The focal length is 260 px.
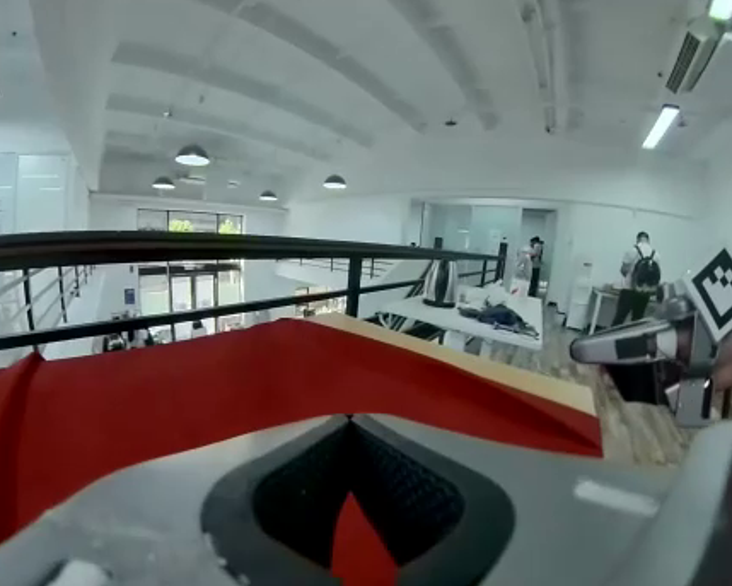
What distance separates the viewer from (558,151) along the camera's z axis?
153.56 inches

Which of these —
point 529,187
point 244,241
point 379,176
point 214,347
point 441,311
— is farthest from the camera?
point 379,176

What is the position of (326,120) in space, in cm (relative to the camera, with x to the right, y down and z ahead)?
(-77.2, -363.7, 478.3)

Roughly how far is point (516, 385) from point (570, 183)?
5400 millimetres

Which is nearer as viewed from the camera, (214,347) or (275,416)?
(275,416)

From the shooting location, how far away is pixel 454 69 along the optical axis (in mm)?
2838

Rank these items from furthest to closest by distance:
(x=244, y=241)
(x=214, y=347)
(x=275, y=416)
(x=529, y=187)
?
(x=529, y=187) > (x=244, y=241) > (x=214, y=347) > (x=275, y=416)

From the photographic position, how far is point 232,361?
0.491 metres

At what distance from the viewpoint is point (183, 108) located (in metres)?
3.587

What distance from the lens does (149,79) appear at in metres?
2.543

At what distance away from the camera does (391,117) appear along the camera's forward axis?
475.0 centimetres

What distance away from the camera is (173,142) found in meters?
4.543

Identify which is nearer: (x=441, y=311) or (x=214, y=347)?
(x=214, y=347)

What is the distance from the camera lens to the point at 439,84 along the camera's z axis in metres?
3.500

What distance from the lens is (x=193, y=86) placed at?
304.0 centimetres

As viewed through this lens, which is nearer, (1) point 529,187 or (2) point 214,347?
(2) point 214,347

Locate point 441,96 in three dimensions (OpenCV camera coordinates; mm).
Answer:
(1387, -3448, 3860)

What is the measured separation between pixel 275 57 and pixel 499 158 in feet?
14.272

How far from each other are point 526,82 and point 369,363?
4603 mm

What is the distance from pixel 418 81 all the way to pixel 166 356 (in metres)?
4.883

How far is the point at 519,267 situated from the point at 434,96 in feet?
13.970

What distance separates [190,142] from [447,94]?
557.5 cm

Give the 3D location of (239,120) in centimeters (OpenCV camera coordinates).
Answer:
(-256.8, -360.5, 438.6)
